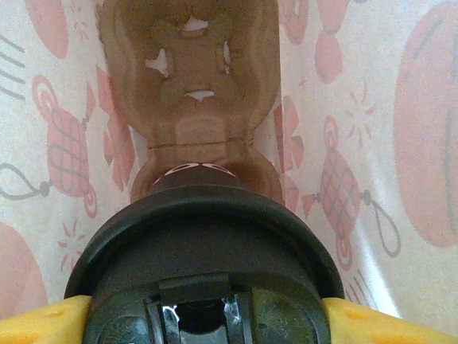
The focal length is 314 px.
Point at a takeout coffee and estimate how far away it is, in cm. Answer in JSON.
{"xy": [205, 263], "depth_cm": 7.4}
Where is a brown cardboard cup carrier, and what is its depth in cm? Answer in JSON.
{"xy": [188, 86], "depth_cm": 22.7}
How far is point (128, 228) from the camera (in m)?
0.09
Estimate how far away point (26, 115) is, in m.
0.10
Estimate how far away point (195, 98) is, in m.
0.23
